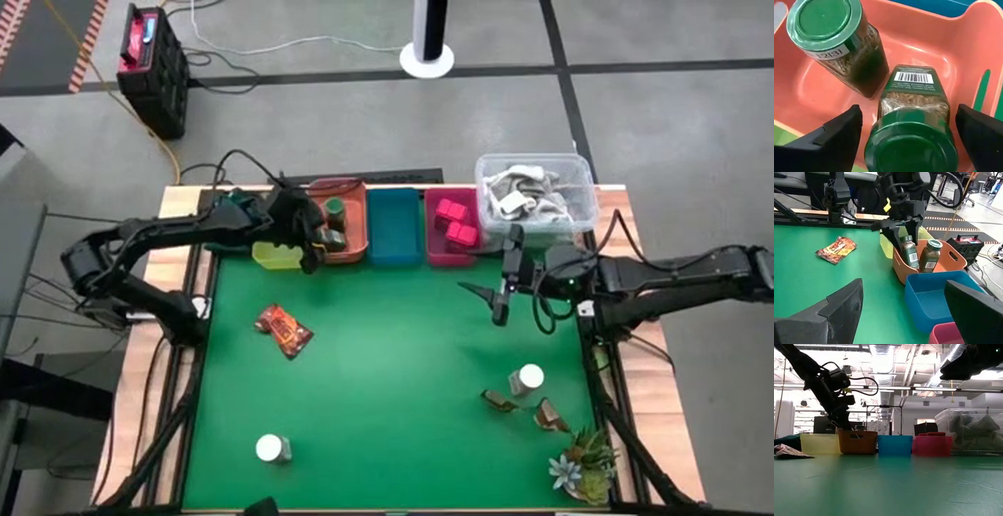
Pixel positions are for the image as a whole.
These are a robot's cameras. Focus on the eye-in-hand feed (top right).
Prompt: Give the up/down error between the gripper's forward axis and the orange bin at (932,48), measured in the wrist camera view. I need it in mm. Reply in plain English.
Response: 31 mm up in the wrist view.

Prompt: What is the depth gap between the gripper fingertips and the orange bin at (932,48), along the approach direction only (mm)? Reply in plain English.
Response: 96 mm forward.

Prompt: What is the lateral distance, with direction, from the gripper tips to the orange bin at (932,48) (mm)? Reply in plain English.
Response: About 35 mm to the right, I think.

